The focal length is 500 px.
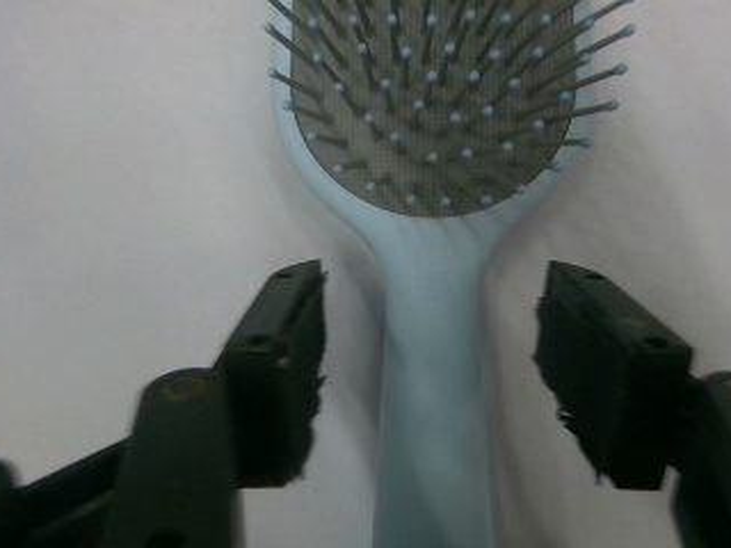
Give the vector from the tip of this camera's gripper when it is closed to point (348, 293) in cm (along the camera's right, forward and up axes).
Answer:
(-1.7, 1.5, 0.1)

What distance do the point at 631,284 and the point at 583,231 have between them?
0.02 m

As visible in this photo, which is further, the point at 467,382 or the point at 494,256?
the point at 494,256

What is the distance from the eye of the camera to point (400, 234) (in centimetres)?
10.3

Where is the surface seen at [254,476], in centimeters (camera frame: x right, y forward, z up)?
(-1.6, 7.2, -2.9)

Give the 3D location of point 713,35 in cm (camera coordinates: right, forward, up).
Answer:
(8.9, 12.2, 6.1)

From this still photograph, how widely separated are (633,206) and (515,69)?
57mm

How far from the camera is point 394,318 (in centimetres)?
9.4

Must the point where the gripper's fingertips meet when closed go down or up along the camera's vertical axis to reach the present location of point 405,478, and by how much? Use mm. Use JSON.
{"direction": "down", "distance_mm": 31}

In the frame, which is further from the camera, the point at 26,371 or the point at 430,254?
the point at 26,371

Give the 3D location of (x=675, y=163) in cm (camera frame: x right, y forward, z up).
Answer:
(7.9, 12.3, 2.8)

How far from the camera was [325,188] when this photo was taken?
0.10 metres

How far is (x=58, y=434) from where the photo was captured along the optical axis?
0.13 meters

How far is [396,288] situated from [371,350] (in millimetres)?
37

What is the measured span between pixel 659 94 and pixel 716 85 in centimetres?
1.5

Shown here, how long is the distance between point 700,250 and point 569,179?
0.124 feet

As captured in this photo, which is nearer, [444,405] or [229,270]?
[444,405]

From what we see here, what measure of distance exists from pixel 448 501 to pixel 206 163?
97 millimetres

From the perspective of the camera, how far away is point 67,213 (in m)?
0.13

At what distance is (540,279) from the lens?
124mm

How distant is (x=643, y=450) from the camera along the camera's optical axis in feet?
0.23

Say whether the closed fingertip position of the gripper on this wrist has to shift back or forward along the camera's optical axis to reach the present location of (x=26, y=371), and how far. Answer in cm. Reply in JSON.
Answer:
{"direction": "forward", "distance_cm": 1.9}

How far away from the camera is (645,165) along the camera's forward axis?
0.12 metres

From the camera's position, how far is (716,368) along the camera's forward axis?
4.81 inches

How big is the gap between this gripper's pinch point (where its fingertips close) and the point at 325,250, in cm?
3.0
